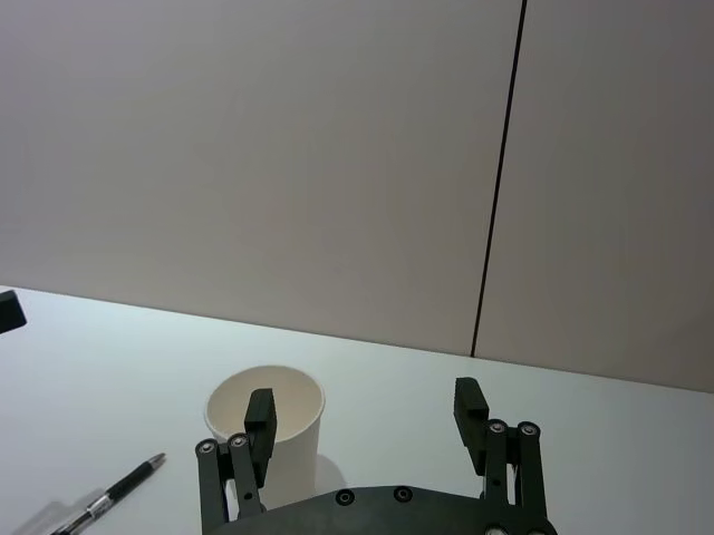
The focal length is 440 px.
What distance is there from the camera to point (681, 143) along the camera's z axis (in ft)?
1.334

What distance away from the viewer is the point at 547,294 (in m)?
0.505

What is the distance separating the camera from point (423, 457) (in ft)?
1.407

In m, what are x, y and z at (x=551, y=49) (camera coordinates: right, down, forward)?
(0.182, -0.203, 0.404)

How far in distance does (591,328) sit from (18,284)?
855mm

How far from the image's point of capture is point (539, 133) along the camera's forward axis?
1.432 feet

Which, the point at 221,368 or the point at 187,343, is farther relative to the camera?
the point at 187,343

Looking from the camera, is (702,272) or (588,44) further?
(702,272)

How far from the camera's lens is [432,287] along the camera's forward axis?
0.539 m

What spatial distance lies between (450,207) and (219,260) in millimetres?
317

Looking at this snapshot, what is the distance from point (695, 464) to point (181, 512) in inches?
18.97

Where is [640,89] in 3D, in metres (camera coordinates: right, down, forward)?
(0.261, -0.163, 0.397)

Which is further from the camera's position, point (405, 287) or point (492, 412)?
point (405, 287)

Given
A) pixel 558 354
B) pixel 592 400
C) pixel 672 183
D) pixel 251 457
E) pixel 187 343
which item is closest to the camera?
pixel 251 457

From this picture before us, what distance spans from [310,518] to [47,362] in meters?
0.590

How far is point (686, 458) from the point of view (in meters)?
0.425

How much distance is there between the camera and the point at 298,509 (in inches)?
3.90

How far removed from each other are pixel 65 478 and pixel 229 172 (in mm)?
362

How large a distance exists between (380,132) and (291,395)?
0.944 ft

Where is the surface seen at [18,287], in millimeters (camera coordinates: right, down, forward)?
(-556, 32, 718)

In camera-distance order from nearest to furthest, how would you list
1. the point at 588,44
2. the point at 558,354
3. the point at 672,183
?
the point at 588,44 < the point at 672,183 < the point at 558,354

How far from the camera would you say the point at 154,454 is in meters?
0.431

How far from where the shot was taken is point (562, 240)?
18.68 inches
